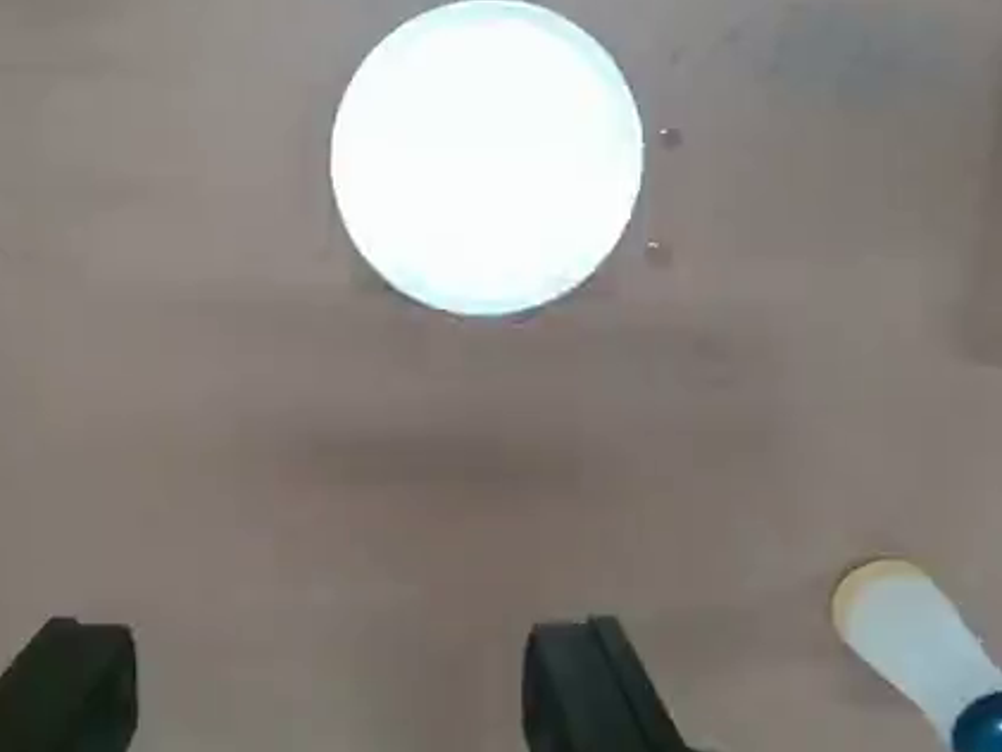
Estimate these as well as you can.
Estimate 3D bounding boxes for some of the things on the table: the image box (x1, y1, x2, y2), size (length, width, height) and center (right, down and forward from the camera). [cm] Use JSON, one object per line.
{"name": "white round plate", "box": [331, 0, 643, 317], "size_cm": [18.1, 17.9, 2.0], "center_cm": [-0.8, -12.9, 55.7]}

